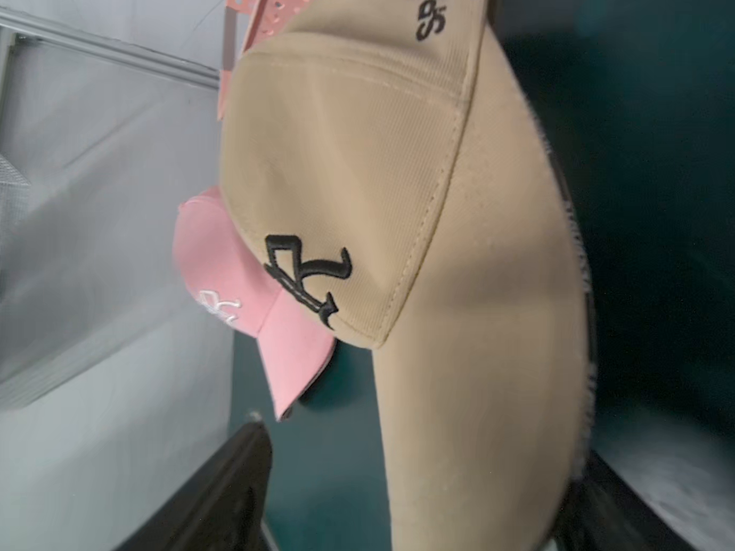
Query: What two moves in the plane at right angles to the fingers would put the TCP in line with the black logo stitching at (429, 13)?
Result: You'd go 1.0 cm right and 9.9 cm up.
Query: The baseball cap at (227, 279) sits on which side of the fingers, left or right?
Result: Left, no doubt.
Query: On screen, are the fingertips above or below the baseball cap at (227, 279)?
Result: The fingertips appear below the baseball cap at (227, 279) in the image.
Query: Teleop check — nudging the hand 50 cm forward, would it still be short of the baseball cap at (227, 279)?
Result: No.
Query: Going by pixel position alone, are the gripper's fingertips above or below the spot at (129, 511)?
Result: In the 2D image, the gripper's fingertips are above the spot at (129, 511).
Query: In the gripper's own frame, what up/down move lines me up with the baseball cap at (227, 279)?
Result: It's 8.4 cm down in the gripper's frame.
